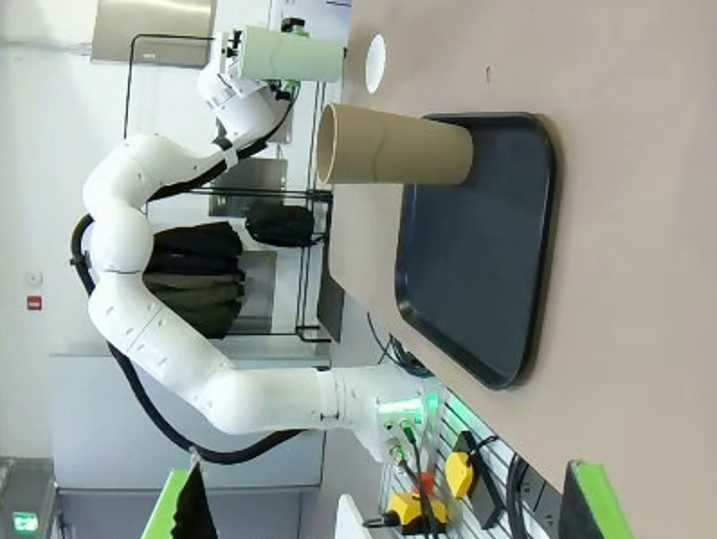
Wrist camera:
Camera distance of pixel (609,262)?
A. 18.7 inches
B. 9.0 inches
C. 2.1 inches
D. 4.4 inches
Answer: A
Camera distance of pixel (137,256)?
A. 42.1 inches
B. 24.1 inches
C. 73.8 inches
D. 13.7 inches
Answer: A
Camera distance of pixel (163,258)?
A. 75.2 inches
B. 109.7 inches
C. 233.6 inches
D. 160.1 inches
Answer: D
Camera distance of pixel (317,392)?
A. 385.8 inches
B. 89.0 inches
C. 185.3 inches
D. 42.7 inches
Answer: D
